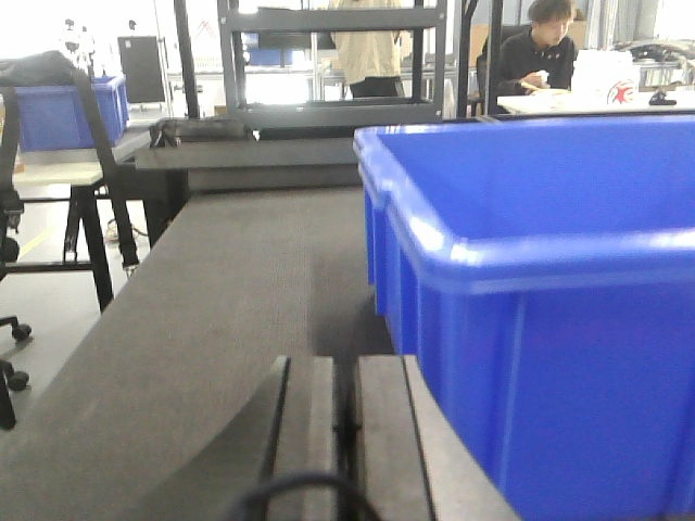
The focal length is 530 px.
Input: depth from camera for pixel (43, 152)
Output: It's 1.454 m away.
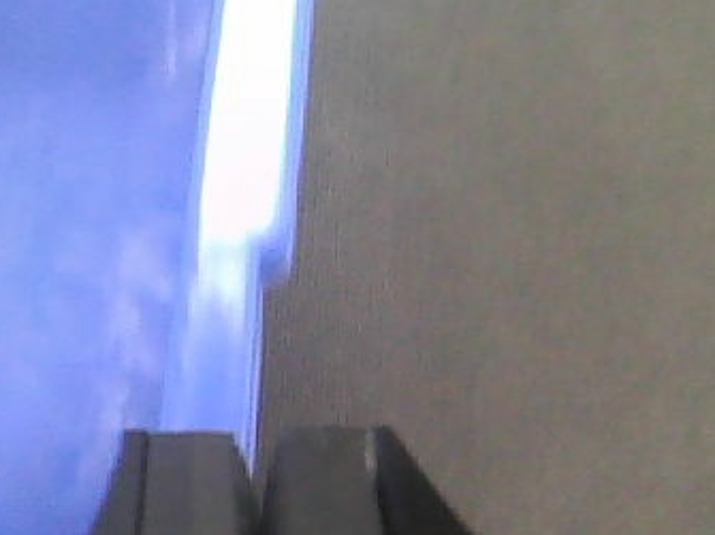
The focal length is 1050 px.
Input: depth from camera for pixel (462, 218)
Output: It's 0.441 m away.
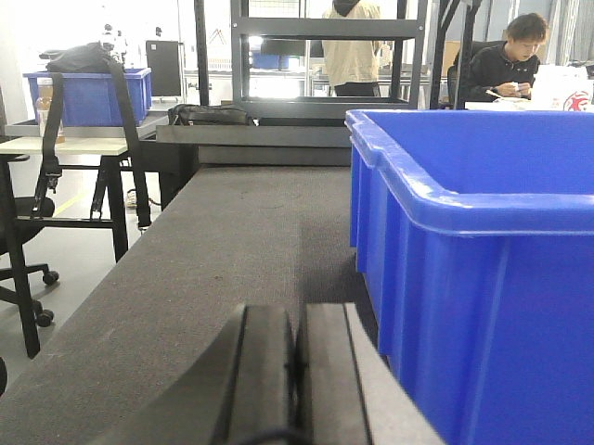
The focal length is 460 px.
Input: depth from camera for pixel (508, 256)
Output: It's 0.210 m away.
